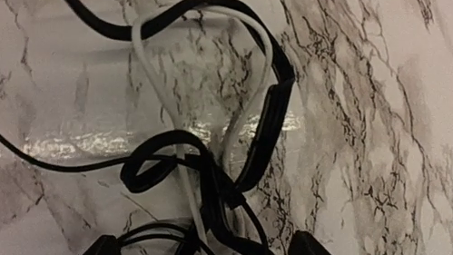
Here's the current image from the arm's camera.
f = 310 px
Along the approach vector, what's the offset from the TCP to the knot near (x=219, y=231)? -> 0.020 m more.
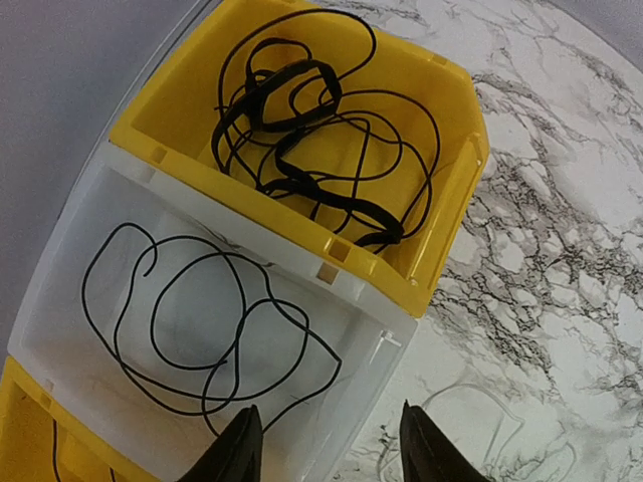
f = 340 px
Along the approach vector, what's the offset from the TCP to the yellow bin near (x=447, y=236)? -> 0.102 m more.
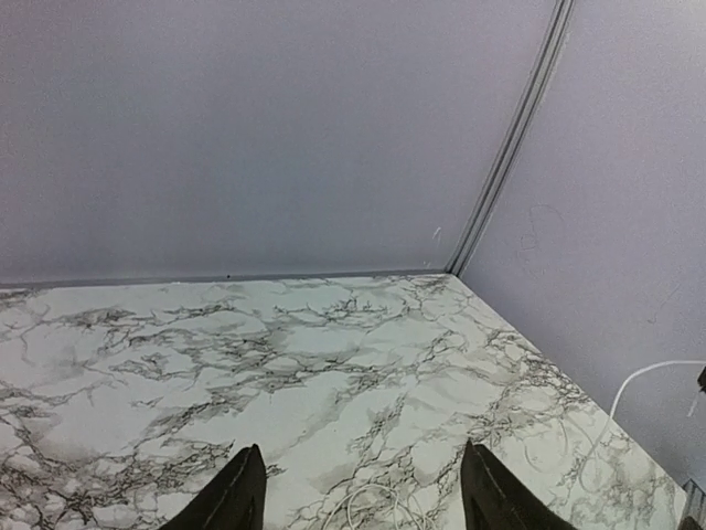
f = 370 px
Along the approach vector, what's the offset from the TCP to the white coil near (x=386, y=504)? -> 0.130 m more.
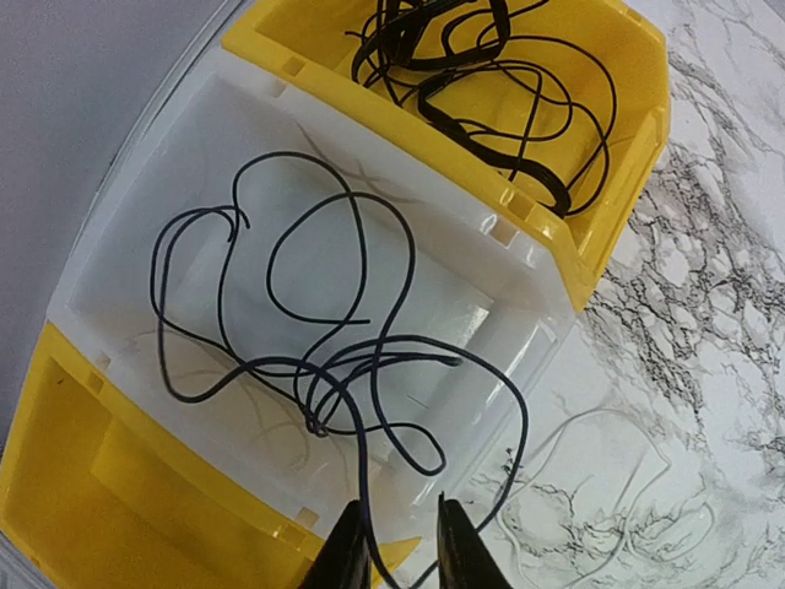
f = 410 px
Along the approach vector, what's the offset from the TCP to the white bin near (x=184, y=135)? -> 0.078 m more.
